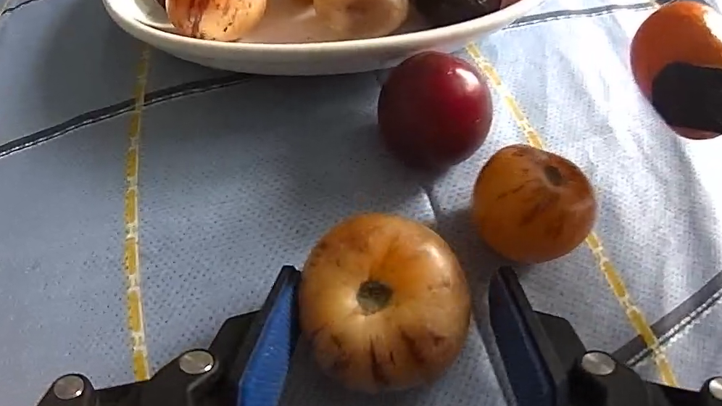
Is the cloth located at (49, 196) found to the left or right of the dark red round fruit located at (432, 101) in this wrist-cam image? Left
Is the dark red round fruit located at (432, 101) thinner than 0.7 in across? No
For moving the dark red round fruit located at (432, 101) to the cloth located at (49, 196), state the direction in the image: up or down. Down
